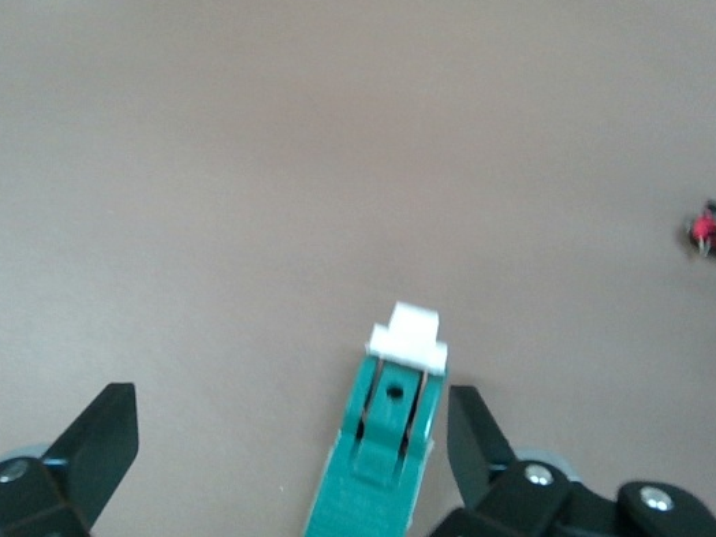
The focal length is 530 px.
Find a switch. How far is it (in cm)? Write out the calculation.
Location: (384, 450)
Opposite edges: (343, 415), (430, 444)
Size in pixels = sqrt((430 - 343)^2 + (444 - 415)^2) = 92 px
Actual size: about 4.2 cm
Depth = focal length * actual size / size in pixels = 530 * 4.2 / 92 = 24.2 cm
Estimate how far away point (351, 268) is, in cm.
34.7
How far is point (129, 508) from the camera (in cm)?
27.8
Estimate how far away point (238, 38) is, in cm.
49.0
